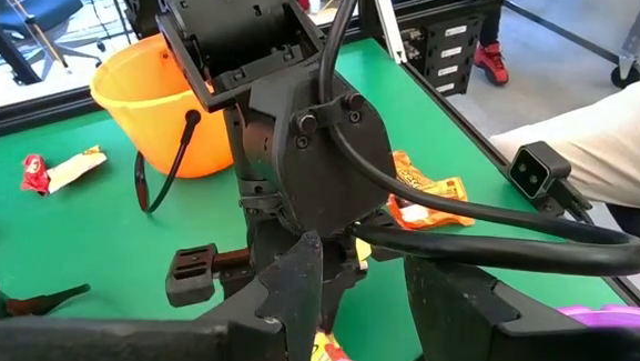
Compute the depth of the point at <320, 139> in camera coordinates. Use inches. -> 6.2
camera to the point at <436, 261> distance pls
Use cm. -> 8.3
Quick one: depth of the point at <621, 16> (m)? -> 2.257
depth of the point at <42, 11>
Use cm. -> 207.8
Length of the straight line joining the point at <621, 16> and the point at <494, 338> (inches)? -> 120.8
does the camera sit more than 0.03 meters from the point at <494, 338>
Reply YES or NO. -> YES.
